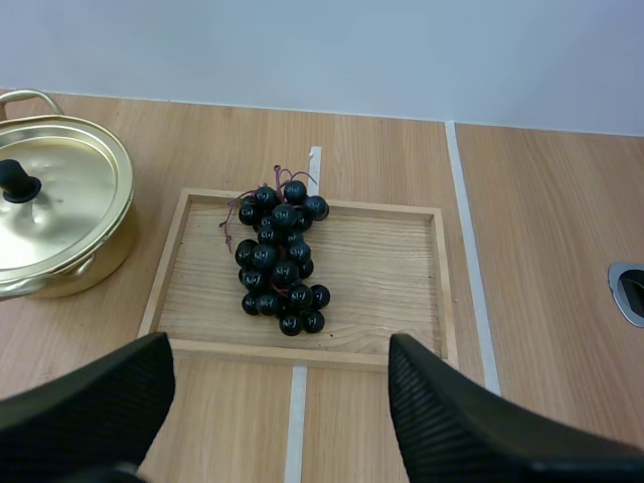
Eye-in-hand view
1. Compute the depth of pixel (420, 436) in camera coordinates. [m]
0.087 m
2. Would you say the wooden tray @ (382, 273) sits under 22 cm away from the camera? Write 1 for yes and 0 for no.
0
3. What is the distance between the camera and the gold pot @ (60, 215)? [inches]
12.1 in
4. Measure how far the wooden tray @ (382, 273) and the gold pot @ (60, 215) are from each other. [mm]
276 mm
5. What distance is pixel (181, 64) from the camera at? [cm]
43.7 cm
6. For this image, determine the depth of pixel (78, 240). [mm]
299 mm
